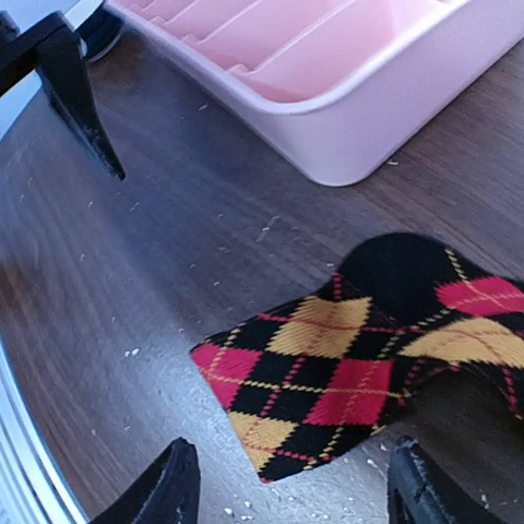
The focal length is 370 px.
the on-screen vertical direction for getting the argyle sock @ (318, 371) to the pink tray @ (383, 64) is up
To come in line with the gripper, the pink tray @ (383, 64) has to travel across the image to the left.
